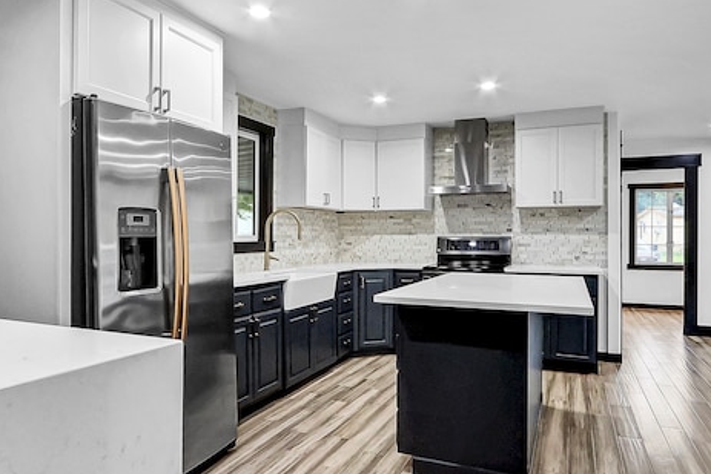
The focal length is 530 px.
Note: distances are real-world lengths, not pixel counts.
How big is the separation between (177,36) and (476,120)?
3374 millimetres

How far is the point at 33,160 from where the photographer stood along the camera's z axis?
2207 millimetres

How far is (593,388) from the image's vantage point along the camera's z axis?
420cm

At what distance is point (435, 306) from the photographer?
7.86ft

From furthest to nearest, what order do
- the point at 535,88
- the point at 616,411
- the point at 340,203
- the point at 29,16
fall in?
the point at 340,203 > the point at 535,88 > the point at 616,411 > the point at 29,16

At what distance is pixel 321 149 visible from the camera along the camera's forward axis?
5.23 m

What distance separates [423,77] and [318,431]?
2.64 m

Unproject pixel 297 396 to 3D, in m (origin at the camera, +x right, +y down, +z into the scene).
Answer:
(-0.43, 1.17, 3.86)

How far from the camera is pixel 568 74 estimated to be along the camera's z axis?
12.9 ft

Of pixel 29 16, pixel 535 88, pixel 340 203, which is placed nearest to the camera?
pixel 29 16

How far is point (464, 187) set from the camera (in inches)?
212

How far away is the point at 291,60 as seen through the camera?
3.59m

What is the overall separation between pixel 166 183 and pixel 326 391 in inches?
87.2

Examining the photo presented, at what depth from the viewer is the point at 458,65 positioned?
3.73 meters

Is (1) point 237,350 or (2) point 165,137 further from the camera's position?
(1) point 237,350

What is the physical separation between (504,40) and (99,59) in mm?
2307

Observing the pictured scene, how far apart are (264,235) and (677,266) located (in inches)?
279

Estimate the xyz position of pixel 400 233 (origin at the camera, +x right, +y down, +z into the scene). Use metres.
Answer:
(0.50, -0.03, 6.01)

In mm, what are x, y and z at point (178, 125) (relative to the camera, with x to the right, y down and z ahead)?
(-852, -540, 2508)

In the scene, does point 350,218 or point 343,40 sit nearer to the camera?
point 343,40

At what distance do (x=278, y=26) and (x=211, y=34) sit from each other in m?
0.39

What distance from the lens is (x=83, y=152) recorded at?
7.02 feet

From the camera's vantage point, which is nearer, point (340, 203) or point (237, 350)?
point (237, 350)
